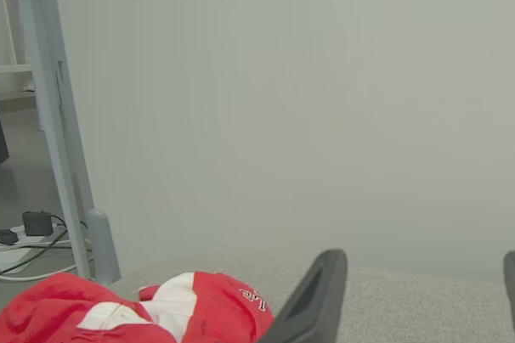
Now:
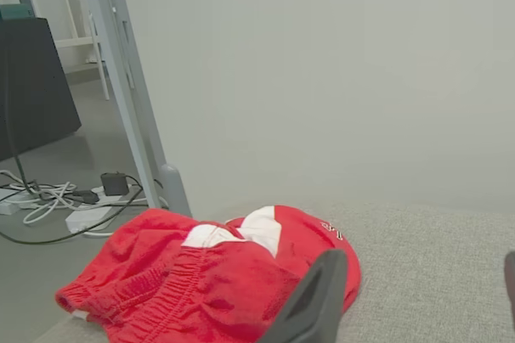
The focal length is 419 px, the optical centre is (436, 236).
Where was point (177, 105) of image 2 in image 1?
[110, 148]
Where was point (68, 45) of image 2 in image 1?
[3, 71]
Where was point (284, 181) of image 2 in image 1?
[221, 230]
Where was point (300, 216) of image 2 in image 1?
[221, 284]
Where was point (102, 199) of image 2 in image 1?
[21, 240]
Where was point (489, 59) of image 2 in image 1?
[432, 122]
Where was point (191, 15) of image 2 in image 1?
[132, 61]
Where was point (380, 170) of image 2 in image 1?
[322, 223]
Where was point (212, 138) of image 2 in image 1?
[145, 184]
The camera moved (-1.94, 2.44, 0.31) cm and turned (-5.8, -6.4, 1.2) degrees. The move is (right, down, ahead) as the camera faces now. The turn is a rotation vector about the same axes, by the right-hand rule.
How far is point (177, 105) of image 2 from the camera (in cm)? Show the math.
Match in image 1: (110, 148)
Lens distortion: too large to triangulate
Estimated depth ~ 78.3 cm
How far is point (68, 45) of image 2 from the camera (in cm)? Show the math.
Match in image 1: (3, 71)
Lens distortion: too large to triangulate
Estimated depth ~ 260.0 cm
